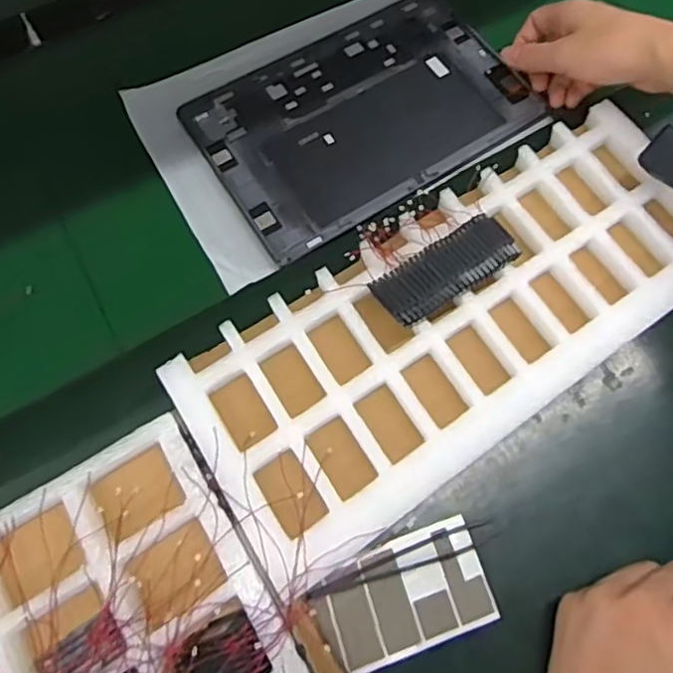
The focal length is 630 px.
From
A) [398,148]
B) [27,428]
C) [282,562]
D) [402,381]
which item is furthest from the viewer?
[398,148]

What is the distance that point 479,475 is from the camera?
39.4cm

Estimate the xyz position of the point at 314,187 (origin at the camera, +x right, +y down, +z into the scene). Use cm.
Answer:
(-1.6, -11.5, 47.0)

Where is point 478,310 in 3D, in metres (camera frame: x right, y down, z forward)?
(0.092, -0.017, 0.399)

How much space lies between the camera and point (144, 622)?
35.3cm

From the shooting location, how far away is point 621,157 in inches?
17.27

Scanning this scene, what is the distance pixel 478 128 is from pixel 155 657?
404mm

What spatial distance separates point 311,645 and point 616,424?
0.224 metres

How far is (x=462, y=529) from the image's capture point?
38.3 centimetres

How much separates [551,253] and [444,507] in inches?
6.96

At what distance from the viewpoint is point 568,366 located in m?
0.385

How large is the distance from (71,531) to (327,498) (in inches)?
5.40

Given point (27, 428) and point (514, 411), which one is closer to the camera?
point (514, 411)

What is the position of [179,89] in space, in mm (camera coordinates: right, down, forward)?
(-126, -199, 494)

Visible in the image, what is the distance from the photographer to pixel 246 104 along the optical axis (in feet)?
1.620

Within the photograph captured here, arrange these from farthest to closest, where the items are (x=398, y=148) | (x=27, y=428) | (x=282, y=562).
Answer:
(x=398, y=148) > (x=27, y=428) > (x=282, y=562)

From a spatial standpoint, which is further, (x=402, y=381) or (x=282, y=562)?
(x=402, y=381)

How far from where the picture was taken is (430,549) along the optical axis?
380 millimetres

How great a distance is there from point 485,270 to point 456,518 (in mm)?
151

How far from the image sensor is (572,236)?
1.344 ft

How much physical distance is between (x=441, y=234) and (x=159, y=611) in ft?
0.884

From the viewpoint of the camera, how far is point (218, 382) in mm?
392

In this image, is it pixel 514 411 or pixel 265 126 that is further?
pixel 265 126
